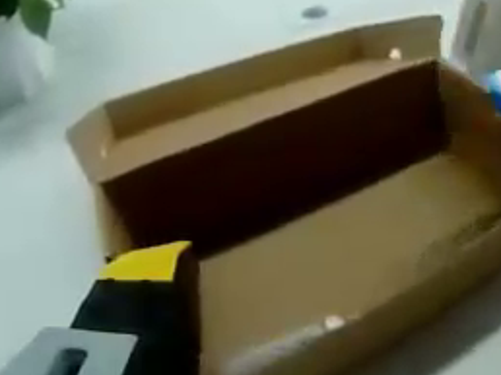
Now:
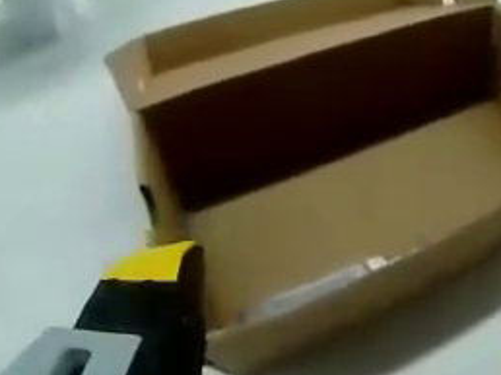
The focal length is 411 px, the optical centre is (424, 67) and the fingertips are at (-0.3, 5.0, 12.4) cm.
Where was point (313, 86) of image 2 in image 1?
[265, 151]
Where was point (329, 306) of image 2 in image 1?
[286, 366]
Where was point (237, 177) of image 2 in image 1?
[201, 241]
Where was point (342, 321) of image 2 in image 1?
out of view
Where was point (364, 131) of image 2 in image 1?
[321, 189]
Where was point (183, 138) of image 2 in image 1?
[145, 208]
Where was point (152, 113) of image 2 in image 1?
[113, 185]
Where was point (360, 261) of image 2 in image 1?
[319, 321]
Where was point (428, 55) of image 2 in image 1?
[379, 110]
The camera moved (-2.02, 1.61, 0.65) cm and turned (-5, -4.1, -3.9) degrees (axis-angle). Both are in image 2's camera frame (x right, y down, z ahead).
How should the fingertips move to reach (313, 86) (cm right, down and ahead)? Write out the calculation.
Same point in image 1: (265, 151)
Lens distortion: too large to triangulate
Depth by eye ≈ 28.0 cm
Right of the camera ≈ -7.8 cm
Down from the camera ≈ 1.4 cm
Offset = (right, down, depth) − fingertips = (-7.8, 1.4, 28.0) − (-0.3, 5.0, 12.4) = (-7.5, -3.6, 15.6) cm
Between the fingers? no
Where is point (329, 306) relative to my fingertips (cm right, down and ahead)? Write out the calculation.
Same point in image 1: (286, 366)
Lens distortion: too large to triangulate
Depth by eye ≈ 15.7 cm
Right of the camera ≈ -4.2 cm
Down from the camera ≈ 10.6 cm
Offset = (right, down, depth) − fingertips = (-4.2, 10.6, 15.7) − (-0.3, 5.0, 12.4) = (-3.9, 5.6, 3.3) cm
Between the fingers? no
